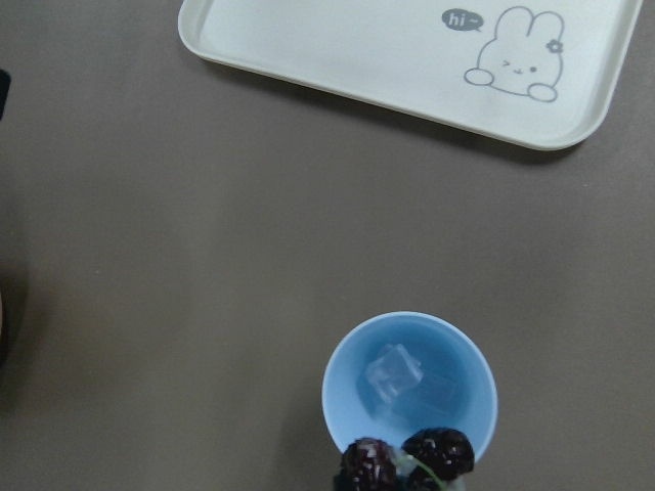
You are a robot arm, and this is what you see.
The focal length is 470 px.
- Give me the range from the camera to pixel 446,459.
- 17.1cm or so.
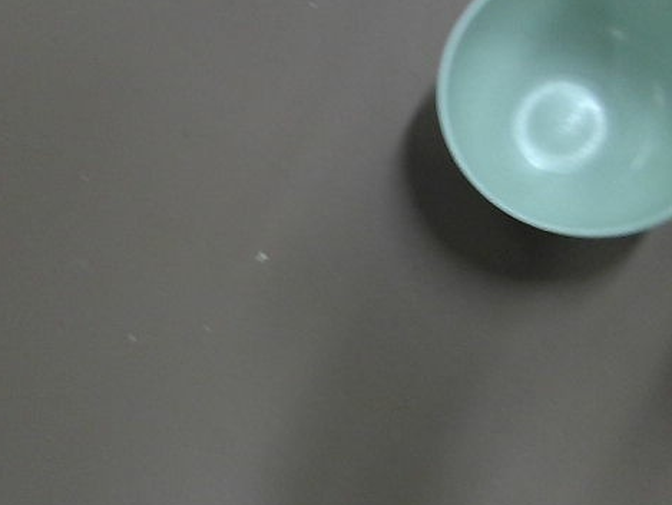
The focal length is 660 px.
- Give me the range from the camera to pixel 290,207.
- 36.5cm or so.
